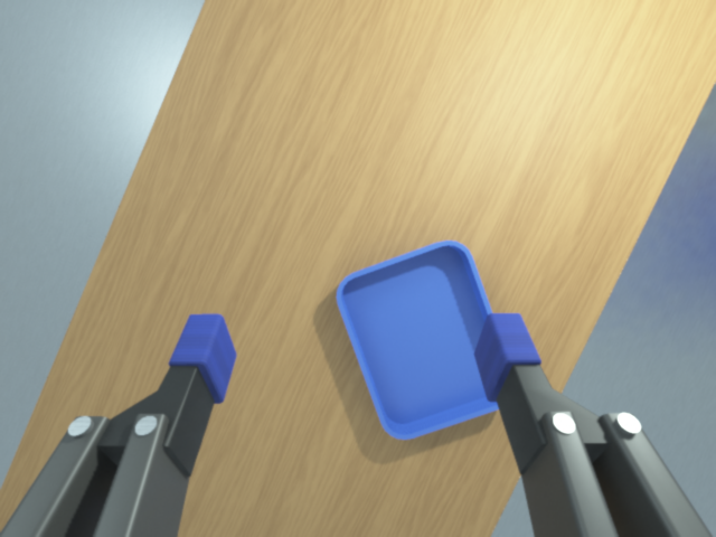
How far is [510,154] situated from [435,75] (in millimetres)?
128

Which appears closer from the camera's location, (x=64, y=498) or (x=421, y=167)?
(x=64, y=498)

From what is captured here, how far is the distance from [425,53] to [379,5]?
0.078 metres

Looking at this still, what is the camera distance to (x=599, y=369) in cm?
114.4

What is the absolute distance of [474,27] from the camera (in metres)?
0.432

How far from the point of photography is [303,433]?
457 millimetres

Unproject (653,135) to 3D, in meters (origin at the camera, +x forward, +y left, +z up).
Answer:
(0.430, -0.343, 0.154)

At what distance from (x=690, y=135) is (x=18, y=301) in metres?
2.156

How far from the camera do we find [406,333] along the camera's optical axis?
0.445 metres

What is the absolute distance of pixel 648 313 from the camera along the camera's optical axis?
1.133 m

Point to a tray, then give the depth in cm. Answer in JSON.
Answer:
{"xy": [418, 337], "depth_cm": 44.5}

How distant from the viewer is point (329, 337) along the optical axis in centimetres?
45.2

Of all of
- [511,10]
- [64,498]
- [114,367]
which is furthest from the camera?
[114,367]

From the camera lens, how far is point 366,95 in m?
0.439

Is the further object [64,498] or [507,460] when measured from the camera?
[507,460]

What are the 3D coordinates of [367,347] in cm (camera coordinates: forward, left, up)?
(44.8, -1.1, -9.5)

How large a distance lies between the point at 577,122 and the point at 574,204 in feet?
0.311

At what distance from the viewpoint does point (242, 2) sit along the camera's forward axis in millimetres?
440
